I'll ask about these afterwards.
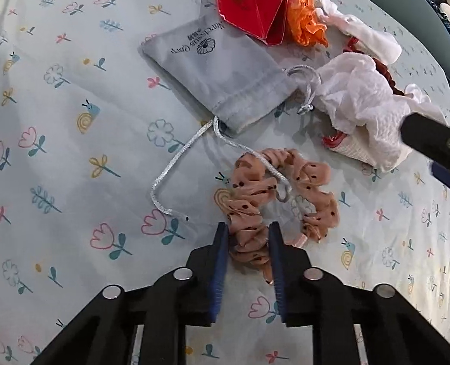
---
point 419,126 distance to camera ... 8.2 centimeters.
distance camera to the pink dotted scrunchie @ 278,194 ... 14.1 centimeters.
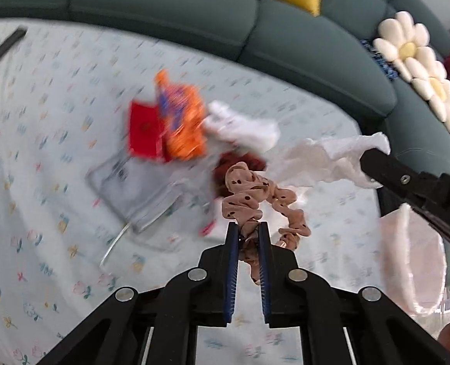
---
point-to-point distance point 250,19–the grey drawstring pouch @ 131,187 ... 72.9 centimeters.
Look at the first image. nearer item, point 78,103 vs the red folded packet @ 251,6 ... Point 78,103.
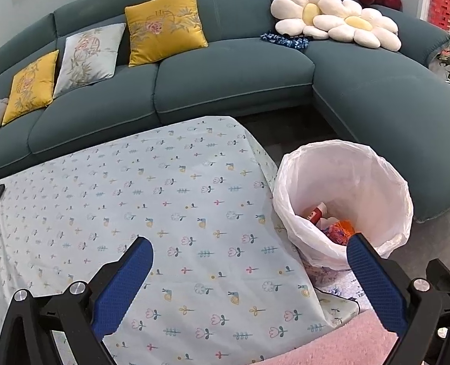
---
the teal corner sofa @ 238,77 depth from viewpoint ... 89.8 centimeters.
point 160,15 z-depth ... 100.9 centimeters.
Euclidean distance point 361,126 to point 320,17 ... 90.6 centimeters.
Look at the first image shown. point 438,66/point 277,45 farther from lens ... Point 438,66.
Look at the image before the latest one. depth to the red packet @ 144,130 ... 29.7 centimeters.
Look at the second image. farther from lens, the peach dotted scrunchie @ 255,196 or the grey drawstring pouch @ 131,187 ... The grey drawstring pouch.
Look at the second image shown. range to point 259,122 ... 34.7 centimeters.
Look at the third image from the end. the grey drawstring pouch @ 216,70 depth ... 15.2 centimeters.
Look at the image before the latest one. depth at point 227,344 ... 22.3 centimeters.
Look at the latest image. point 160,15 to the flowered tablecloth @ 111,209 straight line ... 109.7 centimeters.
